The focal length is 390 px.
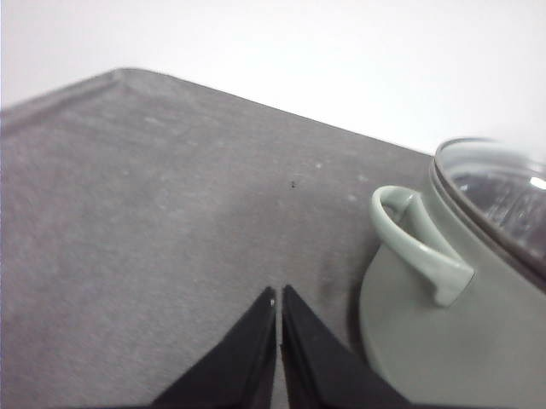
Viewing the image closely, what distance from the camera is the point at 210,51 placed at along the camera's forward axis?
689mm

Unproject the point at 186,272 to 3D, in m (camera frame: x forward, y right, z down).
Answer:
(0.307, -0.077, 0.054)

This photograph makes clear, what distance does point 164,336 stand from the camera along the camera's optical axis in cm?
25.3

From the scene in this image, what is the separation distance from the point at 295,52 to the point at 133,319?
0.551 m

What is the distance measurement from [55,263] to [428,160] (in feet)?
2.042

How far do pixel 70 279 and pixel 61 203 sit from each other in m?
0.095

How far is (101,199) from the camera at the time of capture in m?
0.355

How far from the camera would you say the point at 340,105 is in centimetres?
71.4

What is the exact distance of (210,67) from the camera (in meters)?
0.704

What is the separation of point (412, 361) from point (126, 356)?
166 mm

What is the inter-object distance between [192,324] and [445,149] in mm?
212

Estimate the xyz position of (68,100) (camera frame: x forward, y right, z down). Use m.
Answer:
(0.518, -0.286, -0.138)

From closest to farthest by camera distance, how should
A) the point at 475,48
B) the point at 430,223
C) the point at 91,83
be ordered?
the point at 430,223 < the point at 91,83 < the point at 475,48

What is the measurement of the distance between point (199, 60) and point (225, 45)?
5.7 cm

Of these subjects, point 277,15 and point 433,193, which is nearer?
point 433,193

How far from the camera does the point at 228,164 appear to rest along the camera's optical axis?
19.08 inches

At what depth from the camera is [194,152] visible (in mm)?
488

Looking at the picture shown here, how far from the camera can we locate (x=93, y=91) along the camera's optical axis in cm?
56.7

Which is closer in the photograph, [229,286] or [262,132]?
[229,286]

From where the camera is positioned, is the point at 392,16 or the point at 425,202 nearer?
the point at 425,202

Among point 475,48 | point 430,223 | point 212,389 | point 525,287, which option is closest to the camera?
point 212,389

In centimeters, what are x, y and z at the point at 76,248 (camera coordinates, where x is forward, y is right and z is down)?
(29.7, -15.8, 3.4)

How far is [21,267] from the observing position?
268mm
